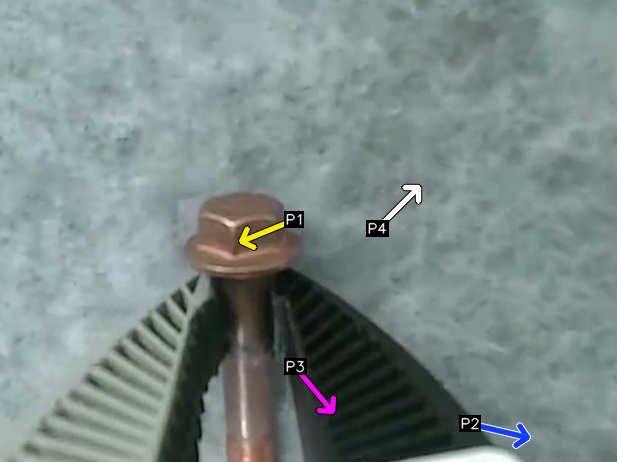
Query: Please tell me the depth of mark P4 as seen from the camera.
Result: 12.5 centimeters.
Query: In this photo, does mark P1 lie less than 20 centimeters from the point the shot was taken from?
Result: Yep.
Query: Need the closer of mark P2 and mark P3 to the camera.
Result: Mark P3.
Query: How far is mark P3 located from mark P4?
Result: 5.2 centimeters.
